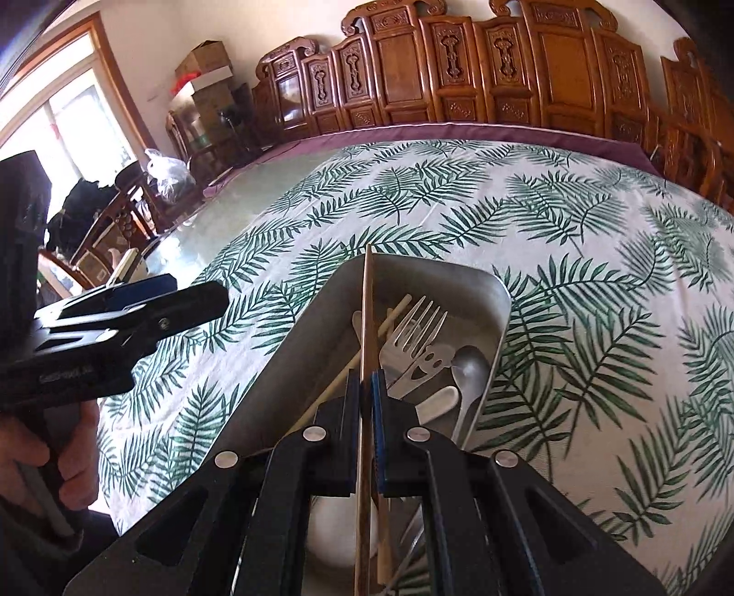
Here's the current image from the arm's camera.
The Euclidean distance from the white spoon near (x=437, y=399) to the metal spoon near (x=469, y=366) measures 1.2 in.
The rectangular metal tray near (x=497, y=316) sits 6.6 in from the camera.
The camera is separated from the metal spoon near (x=469, y=366) by 6.7 in.
The range offset of the leaf-printed cloth near (x=573, y=256) beyond the light wooden chopstick near (x=367, y=348) is 3.1 in.
Of the pale plastic fork near (x=415, y=330) and the white spoon near (x=437, y=399), the one in front from the camera's view is the white spoon.
